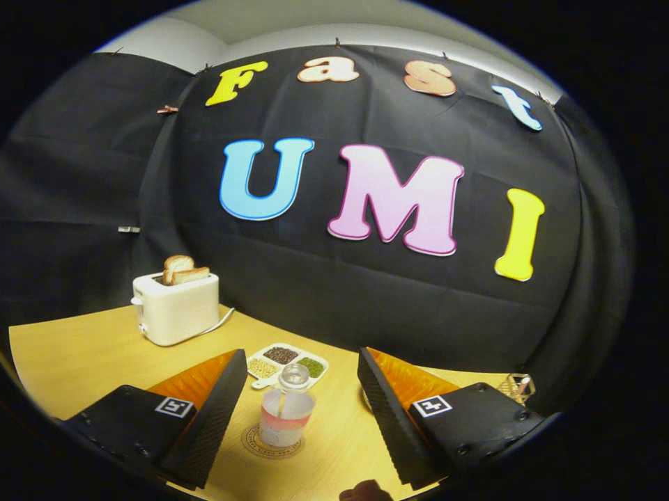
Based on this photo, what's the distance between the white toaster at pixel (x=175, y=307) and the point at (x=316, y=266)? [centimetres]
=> About 37.7 centimetres
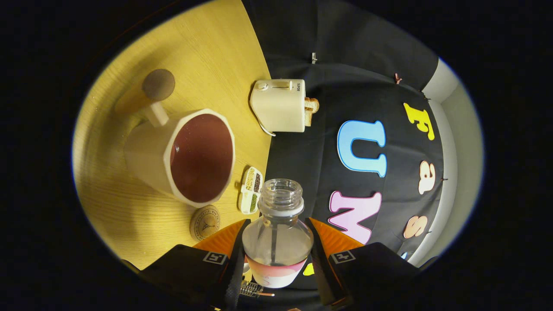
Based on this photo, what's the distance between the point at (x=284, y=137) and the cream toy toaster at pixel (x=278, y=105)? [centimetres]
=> About 32.8 centimetres
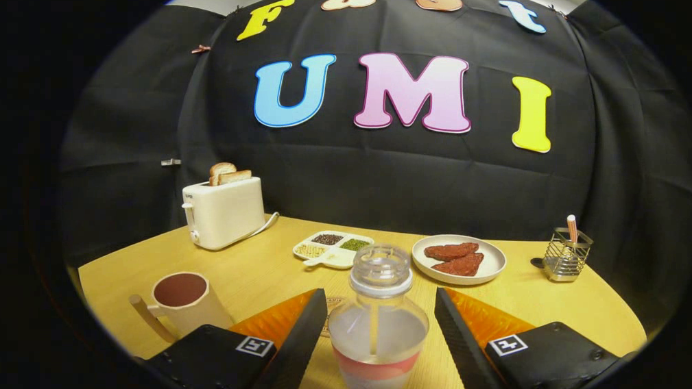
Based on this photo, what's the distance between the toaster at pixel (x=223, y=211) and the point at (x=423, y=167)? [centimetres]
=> About 54.2 centimetres
